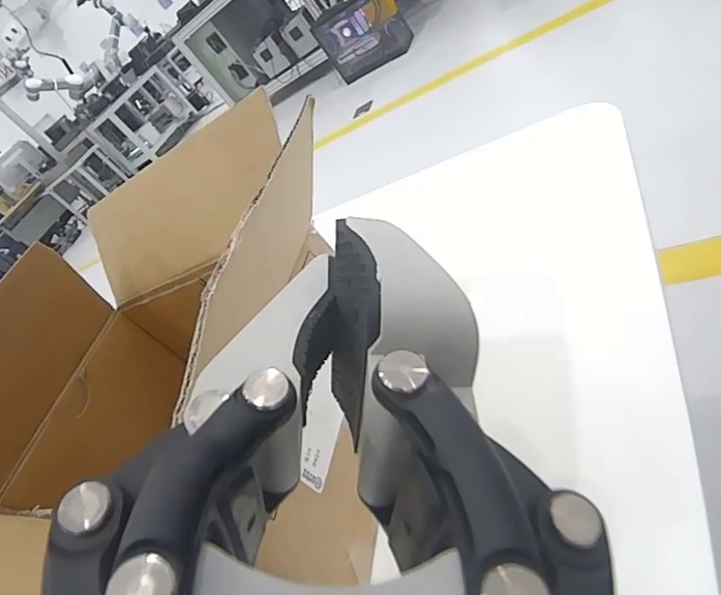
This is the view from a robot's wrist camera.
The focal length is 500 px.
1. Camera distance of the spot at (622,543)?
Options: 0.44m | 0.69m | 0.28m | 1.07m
0.28m
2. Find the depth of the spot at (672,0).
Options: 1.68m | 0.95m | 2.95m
1.68m
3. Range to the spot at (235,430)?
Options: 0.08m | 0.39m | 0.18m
0.08m
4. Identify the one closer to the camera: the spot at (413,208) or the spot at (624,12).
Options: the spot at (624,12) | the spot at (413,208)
the spot at (413,208)
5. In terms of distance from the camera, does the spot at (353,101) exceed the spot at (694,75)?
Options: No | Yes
Yes
